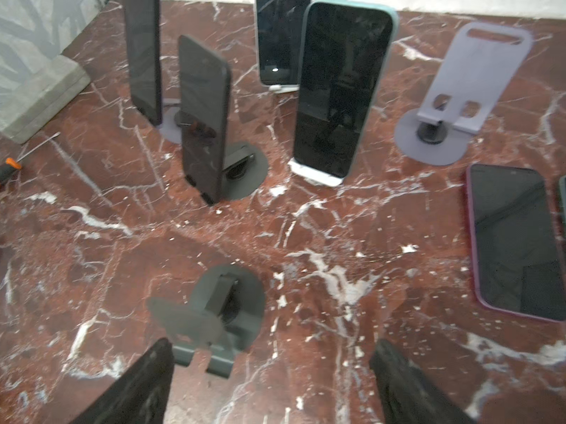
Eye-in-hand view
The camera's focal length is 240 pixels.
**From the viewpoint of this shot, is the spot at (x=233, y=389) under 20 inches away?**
Yes

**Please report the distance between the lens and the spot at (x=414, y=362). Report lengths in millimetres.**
Approx. 220 millimetres

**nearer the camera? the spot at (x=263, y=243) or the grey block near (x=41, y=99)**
The spot at (x=263, y=243)

